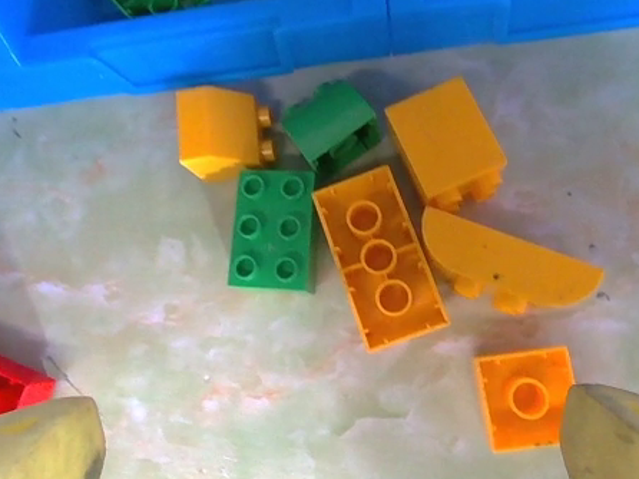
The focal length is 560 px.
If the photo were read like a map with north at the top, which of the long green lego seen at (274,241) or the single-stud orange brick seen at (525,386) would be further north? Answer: the long green lego
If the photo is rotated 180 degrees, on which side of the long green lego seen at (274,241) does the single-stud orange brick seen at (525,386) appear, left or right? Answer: left
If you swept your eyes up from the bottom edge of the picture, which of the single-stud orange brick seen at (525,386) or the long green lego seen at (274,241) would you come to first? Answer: the single-stud orange brick
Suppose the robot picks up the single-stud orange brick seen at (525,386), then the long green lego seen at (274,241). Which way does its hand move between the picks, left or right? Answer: left
